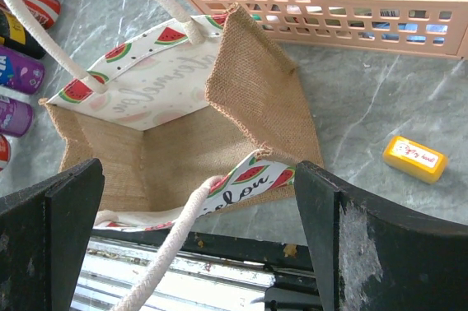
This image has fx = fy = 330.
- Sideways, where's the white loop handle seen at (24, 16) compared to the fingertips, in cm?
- Roughly 13.1 centimetres to the left.
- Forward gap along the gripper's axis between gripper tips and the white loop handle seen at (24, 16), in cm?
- The white loop handle seen at (24, 16): 12.6 centimetres.
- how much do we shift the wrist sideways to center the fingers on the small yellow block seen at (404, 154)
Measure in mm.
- Just about 150 millimetres to the right.
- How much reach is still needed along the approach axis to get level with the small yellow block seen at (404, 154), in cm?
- 5.7 centimetres ahead.
